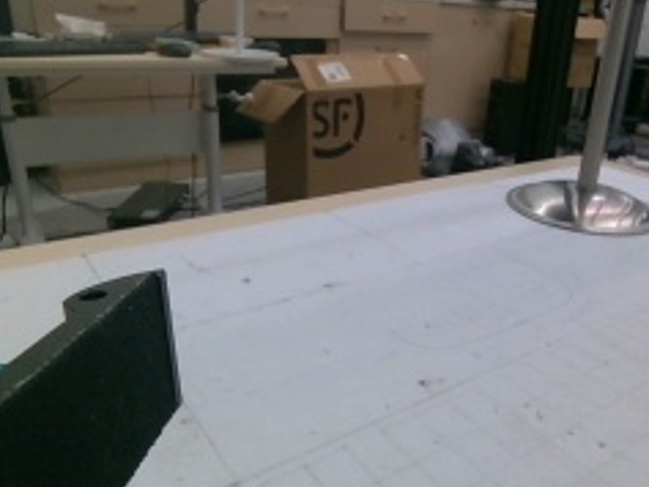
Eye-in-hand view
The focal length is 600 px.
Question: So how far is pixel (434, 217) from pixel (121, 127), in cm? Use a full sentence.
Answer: Pixel (434, 217) and pixel (121, 127) sit about 164.2 cm from each other.

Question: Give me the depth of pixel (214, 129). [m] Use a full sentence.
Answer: Pixel (214, 129) has a depth from the camera of 2.031 m.

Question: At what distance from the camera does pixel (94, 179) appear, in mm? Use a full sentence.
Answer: The depth of pixel (94, 179) is 2623 mm.

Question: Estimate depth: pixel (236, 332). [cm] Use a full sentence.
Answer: Pixel (236, 332) sits 35.0 cm from the camera.

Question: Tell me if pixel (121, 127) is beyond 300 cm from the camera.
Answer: No

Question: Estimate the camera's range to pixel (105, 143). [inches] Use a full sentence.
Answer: Along the camera's viewing axis, pixel (105, 143) is 77.4 in out.

